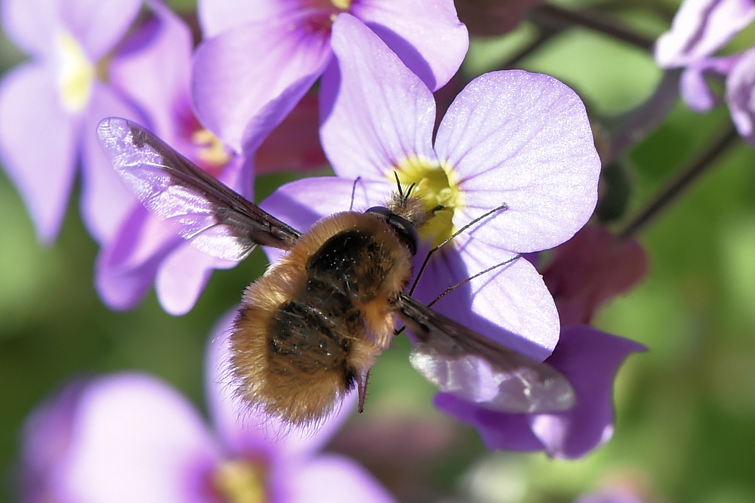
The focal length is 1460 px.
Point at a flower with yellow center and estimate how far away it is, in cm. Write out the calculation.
Location: (460, 180)
Opposite edges: (333, 47), (557, 313)
Size in pixels = sqrt((557 - 333)^2 + (313 - 47)^2) = 348 px
Real size ≈ 1.5 cm
Depth = focal length * real size / size in pixels = 1460 * 1.5 / 348 = 6.3 cm
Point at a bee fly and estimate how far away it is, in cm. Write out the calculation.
Location: (324, 295)
Opposite edges: (97, 133), (565, 409)
Size in pixels = sqrt((565 - 97)^2 + (409 - 133)^2) = 543 px
Real size ≈ 2.4 cm
Depth = focal length * real size / size in pixels = 1460 * 2.4 / 543 = 6.5 cm
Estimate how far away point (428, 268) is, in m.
0.069
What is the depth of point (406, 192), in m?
0.069
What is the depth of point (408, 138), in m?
0.067
